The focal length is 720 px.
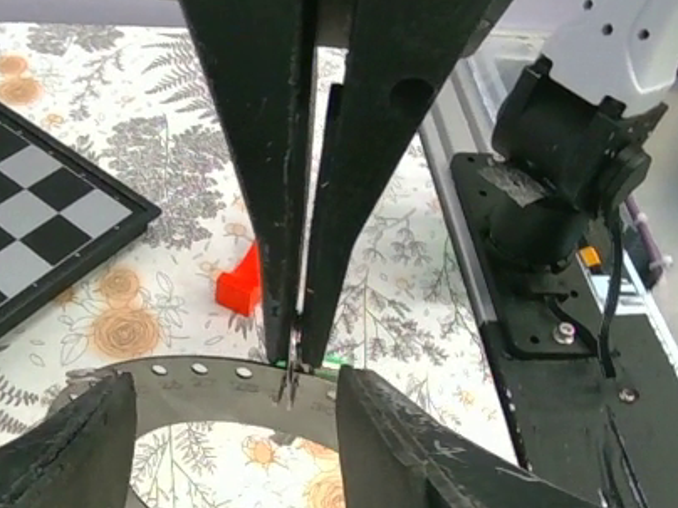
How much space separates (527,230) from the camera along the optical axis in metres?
0.51

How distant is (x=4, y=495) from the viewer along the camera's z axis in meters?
0.07

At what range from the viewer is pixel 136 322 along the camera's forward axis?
457 mm

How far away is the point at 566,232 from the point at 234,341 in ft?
0.77

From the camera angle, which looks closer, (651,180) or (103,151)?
(103,151)

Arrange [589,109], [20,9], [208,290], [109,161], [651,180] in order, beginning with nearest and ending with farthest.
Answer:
[589,109] < [208,290] < [109,161] < [651,180] < [20,9]

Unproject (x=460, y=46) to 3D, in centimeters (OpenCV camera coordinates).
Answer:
(1.8, -3.2, 11.5)

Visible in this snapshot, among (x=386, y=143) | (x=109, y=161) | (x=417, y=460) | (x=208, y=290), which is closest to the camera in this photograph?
(x=417, y=460)

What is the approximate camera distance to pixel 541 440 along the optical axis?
44.7 cm

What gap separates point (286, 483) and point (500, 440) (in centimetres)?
13.5

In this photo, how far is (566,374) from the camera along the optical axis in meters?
0.48

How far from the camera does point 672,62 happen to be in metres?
0.42

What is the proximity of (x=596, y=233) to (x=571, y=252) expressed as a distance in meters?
0.07

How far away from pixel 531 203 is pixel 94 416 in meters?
0.41

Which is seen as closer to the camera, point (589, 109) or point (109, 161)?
point (589, 109)

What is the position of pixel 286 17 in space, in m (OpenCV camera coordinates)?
(-0.008, -0.036, 0.111)

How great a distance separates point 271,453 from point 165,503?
6.7 centimetres

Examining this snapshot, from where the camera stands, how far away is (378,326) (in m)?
0.49

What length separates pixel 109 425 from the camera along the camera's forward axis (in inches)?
4.42

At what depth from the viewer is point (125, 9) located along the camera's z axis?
0.71m

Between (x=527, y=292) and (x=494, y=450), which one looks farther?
(x=527, y=292)

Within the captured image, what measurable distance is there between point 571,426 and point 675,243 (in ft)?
0.68

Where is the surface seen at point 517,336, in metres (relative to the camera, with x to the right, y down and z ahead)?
(0.115, 0.055, 0.490)
